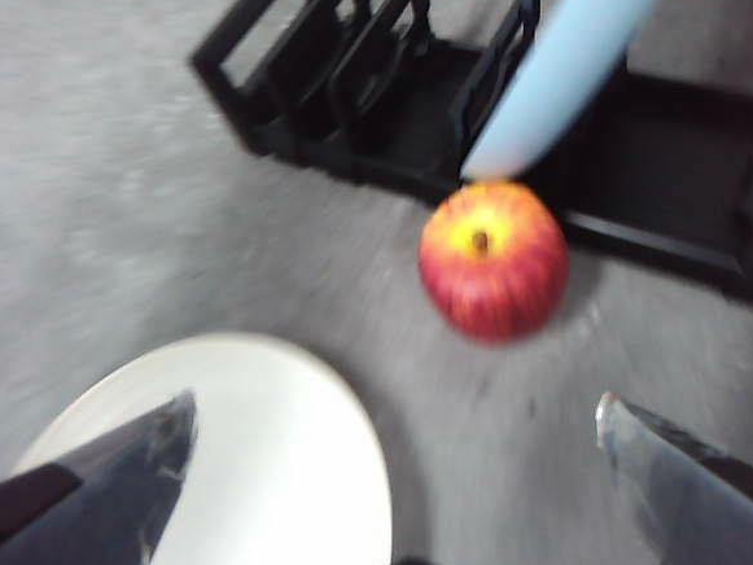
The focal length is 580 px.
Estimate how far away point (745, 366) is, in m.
0.27
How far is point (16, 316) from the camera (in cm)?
37.3
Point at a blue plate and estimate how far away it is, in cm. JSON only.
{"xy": [561, 66], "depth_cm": 19.0}
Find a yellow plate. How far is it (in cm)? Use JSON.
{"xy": [223, 469], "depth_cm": 29.8}
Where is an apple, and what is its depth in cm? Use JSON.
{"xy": [493, 258], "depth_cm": 24.9}
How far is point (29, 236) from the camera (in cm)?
40.6
